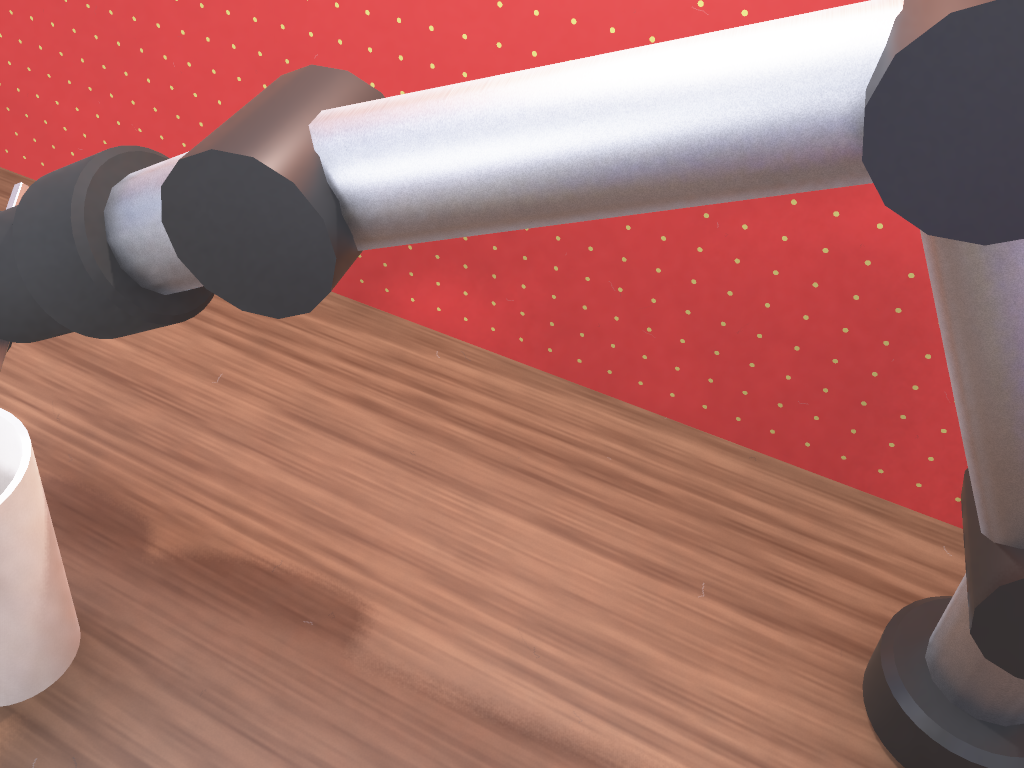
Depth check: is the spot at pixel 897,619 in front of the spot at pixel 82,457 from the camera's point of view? yep
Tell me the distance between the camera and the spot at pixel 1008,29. 20.5 cm
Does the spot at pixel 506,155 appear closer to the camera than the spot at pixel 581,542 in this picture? yep
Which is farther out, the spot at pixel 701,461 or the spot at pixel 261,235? the spot at pixel 701,461
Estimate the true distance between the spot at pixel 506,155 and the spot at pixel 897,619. 26.8 cm
